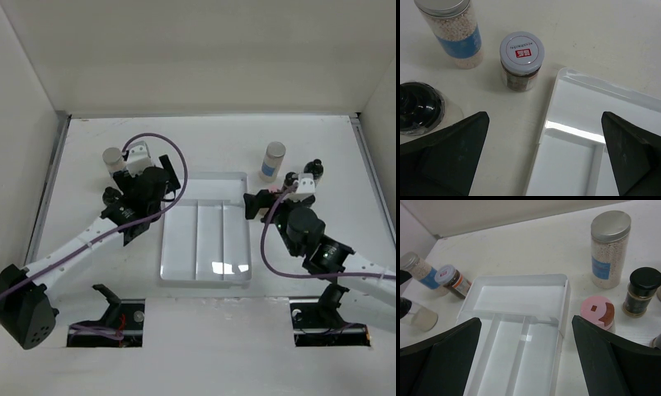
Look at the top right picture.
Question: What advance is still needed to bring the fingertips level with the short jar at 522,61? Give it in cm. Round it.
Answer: 12 cm

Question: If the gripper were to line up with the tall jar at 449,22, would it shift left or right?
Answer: Left

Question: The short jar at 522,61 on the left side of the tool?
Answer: Yes

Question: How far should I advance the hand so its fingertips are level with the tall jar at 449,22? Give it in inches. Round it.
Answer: 5 in

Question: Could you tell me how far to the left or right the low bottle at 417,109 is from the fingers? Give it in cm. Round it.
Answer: 13 cm to the left

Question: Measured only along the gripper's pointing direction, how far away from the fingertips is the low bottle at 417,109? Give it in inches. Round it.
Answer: 1 in

